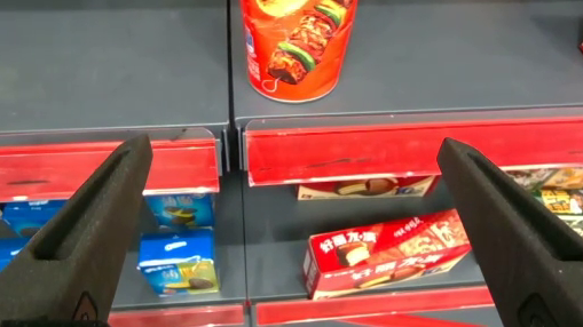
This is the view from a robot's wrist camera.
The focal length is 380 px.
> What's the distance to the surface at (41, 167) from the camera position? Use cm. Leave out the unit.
22.8
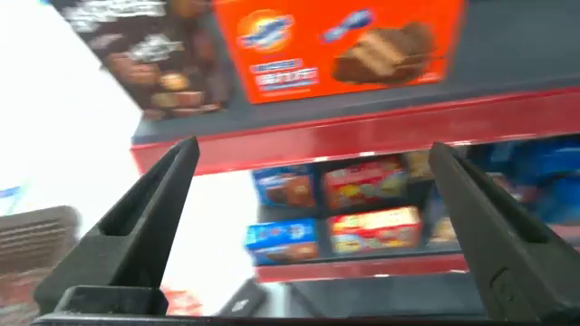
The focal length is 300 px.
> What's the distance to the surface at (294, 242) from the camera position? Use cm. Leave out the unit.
54.6
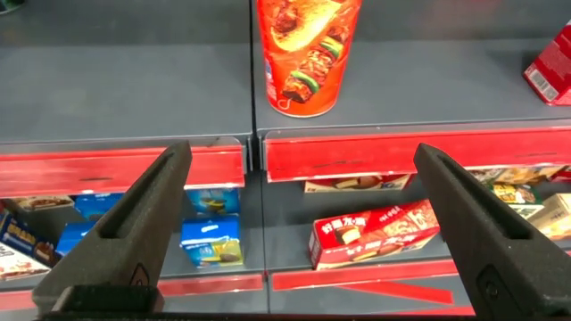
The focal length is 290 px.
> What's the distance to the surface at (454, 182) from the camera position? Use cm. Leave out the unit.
9.7
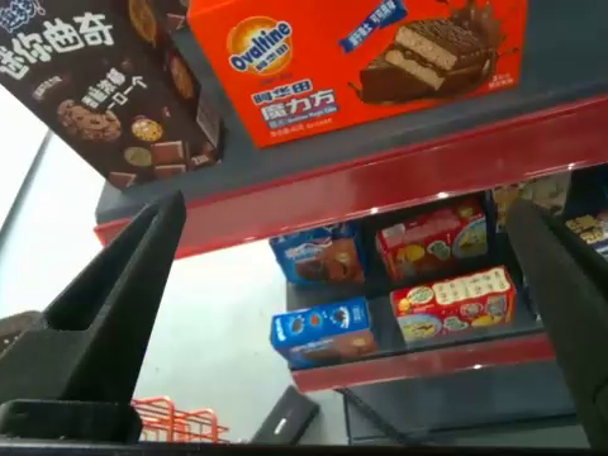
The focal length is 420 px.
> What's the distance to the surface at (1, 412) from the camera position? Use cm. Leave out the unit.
6.2
